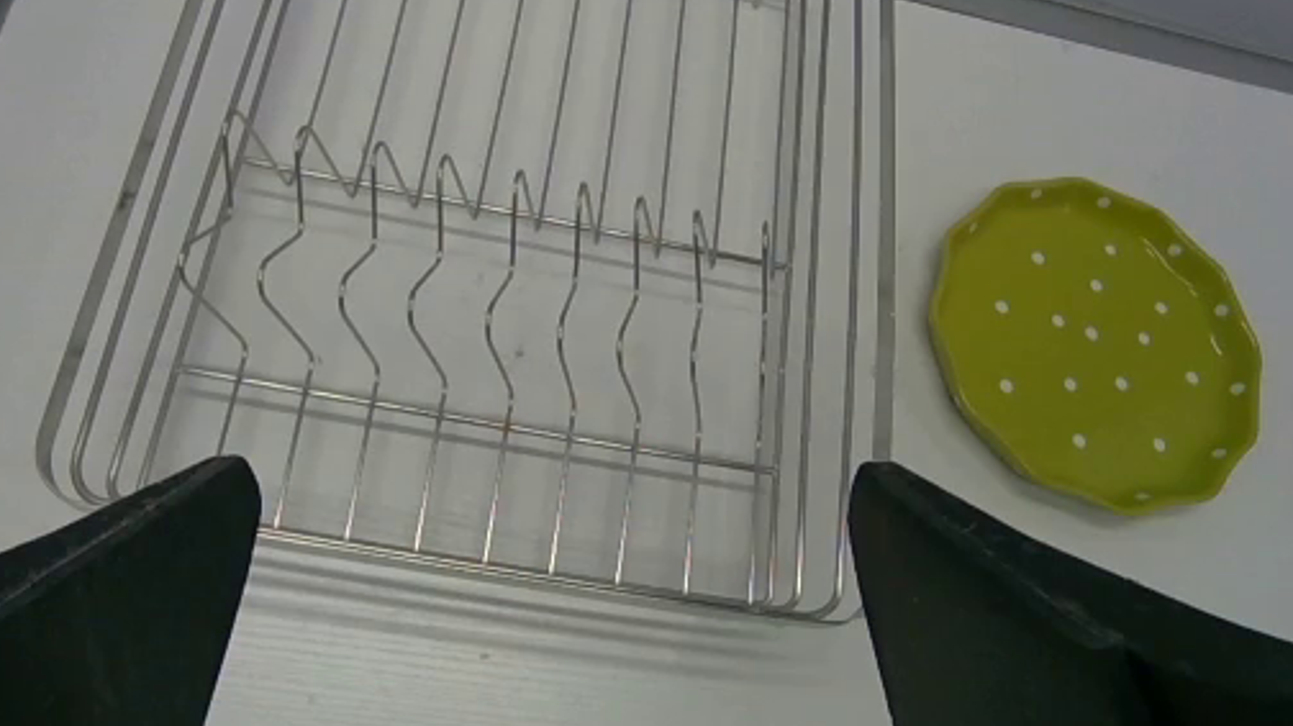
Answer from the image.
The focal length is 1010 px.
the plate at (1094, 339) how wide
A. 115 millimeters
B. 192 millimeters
B
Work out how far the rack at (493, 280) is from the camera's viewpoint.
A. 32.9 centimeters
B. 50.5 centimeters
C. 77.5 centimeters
B
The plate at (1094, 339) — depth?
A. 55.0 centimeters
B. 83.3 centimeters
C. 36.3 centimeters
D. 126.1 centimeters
A
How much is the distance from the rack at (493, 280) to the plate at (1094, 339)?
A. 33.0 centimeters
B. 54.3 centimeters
A
